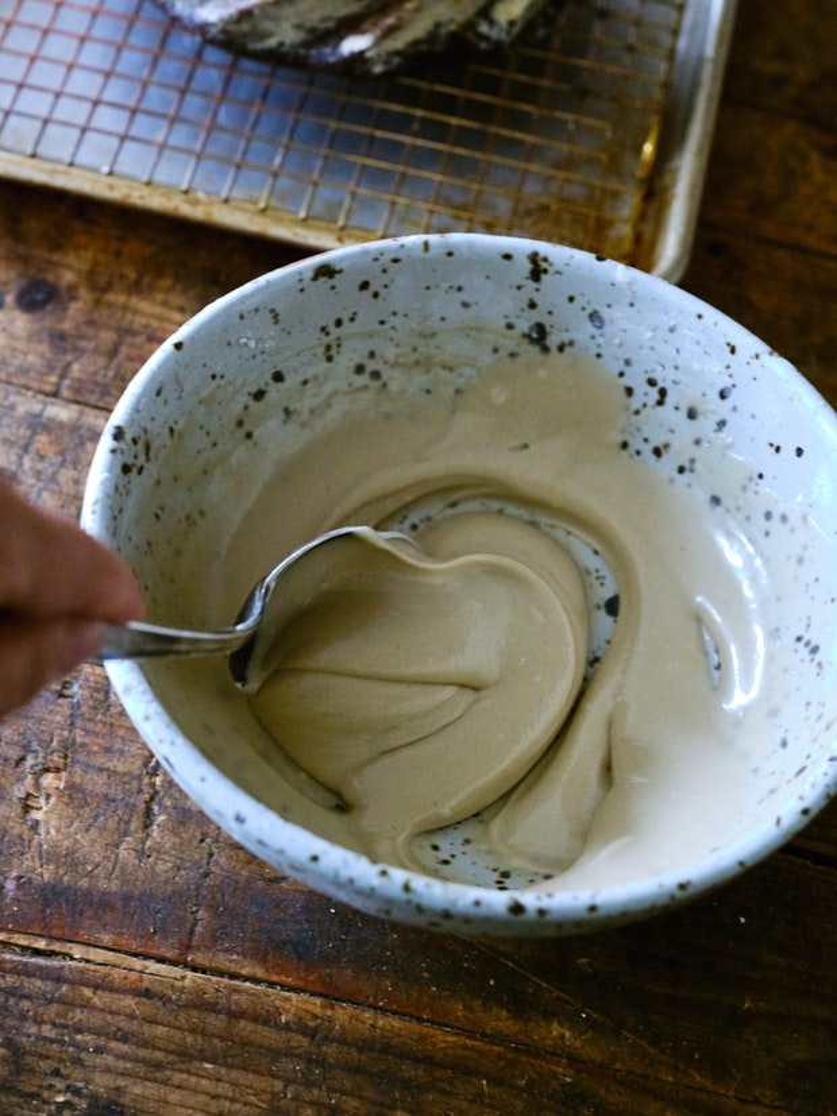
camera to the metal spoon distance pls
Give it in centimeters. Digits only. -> 39.6
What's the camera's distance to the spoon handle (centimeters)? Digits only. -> 33.6
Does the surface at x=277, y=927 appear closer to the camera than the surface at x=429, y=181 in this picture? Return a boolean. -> True
